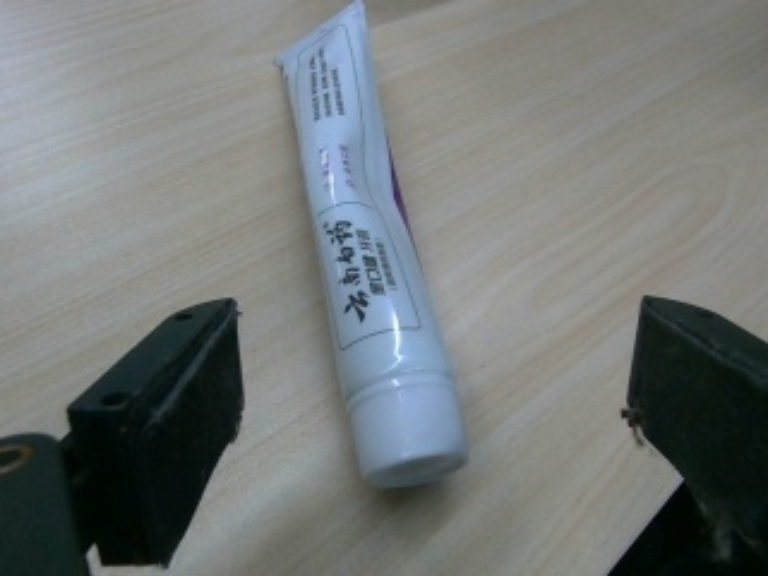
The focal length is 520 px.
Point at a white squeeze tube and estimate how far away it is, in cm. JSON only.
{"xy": [394, 366], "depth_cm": 12.7}
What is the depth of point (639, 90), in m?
0.263
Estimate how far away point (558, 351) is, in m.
0.167
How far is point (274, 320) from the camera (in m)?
0.162
